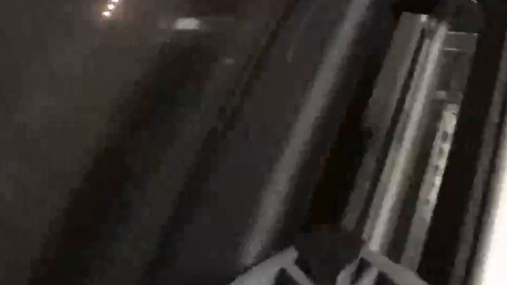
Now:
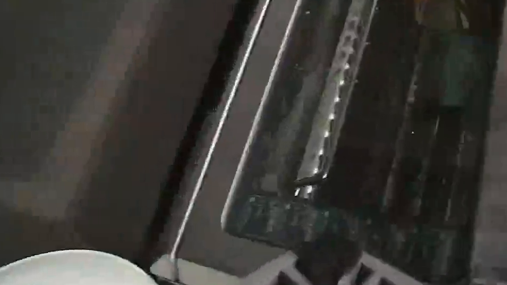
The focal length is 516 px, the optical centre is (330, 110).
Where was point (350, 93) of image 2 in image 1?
out of view
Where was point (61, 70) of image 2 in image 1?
out of view
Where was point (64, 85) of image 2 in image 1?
out of view
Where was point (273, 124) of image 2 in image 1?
out of view
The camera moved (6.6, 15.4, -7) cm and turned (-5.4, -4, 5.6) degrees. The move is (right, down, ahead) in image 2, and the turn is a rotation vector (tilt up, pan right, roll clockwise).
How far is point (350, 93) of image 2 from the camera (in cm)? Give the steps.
Match in image 1: out of view, so can't triangulate
Estimated depth ≈ 29.2 cm
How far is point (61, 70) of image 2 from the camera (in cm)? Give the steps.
Match in image 1: out of view, so can't triangulate
Estimated depth ≈ 26.7 cm
